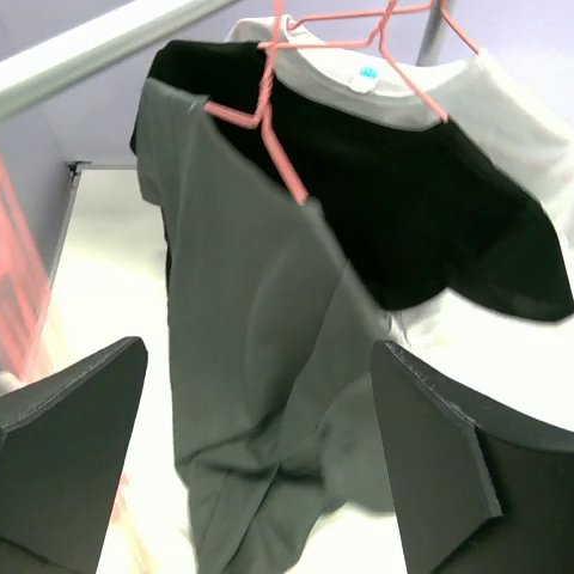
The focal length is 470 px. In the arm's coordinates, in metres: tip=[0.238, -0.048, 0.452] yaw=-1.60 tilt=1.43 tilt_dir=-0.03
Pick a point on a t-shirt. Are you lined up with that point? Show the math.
T-shirt: at (254, 359)
Where the gripper would land if it went straight down: (252, 508)
Gap right in the picture ~ -0.002 m
Gap up in the picture ~ 0.116 m
Picture right, in the arm's axes = (cos(yaw), sin(yaw)) = (cos(-1.60), sin(-1.60)) = (-0.029, -1.000)
Picture up, in the arm's axes = (-sin(yaw), cos(yaw)) = (1.000, -0.029)
Move = gap right * picture right + gap up * picture up = -0.002 * (-0.029, -1.000) + 0.116 * (1.000, -0.029) = (0.116, -0.001) m
Target = tip + move = (0.238, -0.048) + (0.116, -0.001) = (0.354, -0.049) m
Length of the move = sqrt(0.116**2 + (-0.001)**2) = 0.116 m
Lined up (within 0.02 m)? 0.116 >= 0.02, so no
